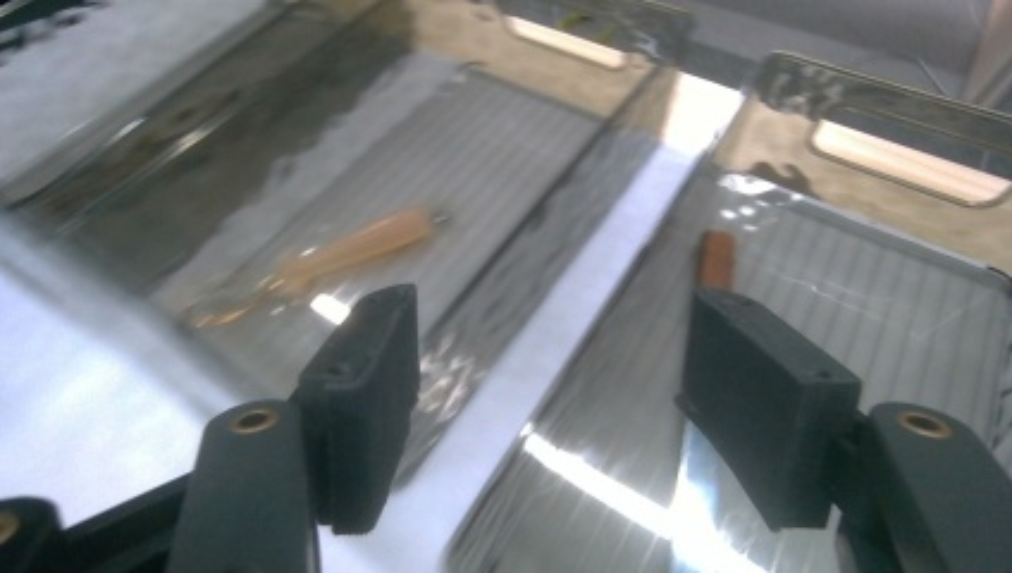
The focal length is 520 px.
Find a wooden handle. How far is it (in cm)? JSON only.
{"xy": [399, 230], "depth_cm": 26.8}
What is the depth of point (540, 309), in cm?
25.6
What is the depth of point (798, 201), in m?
0.285
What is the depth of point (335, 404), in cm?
6.6
